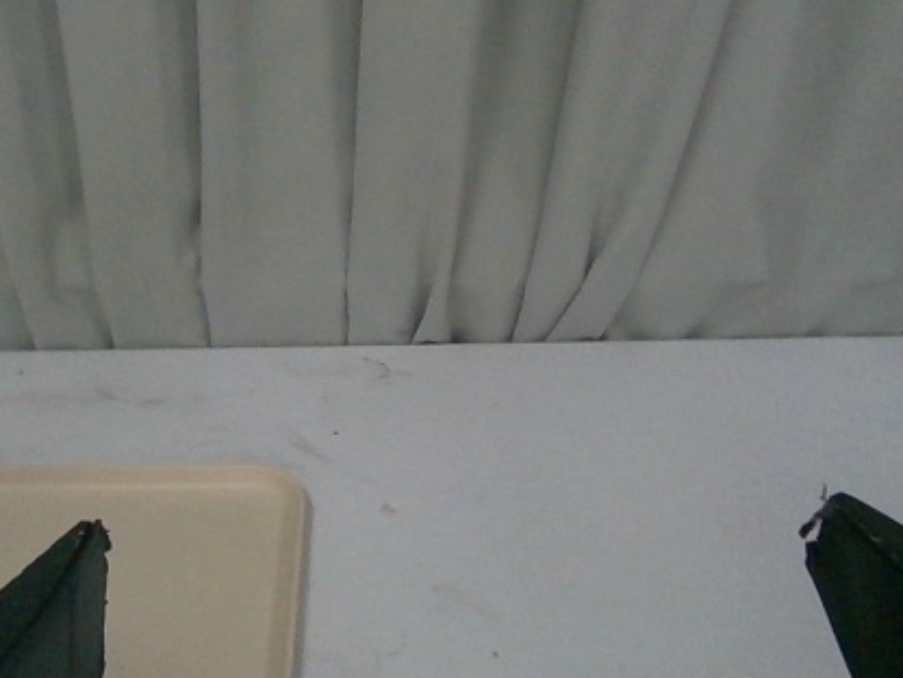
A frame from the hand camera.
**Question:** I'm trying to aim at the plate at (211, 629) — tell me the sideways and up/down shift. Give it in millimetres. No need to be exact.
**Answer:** left by 77 and down by 258

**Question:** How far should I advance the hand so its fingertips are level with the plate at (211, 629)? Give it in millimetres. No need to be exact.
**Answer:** 209

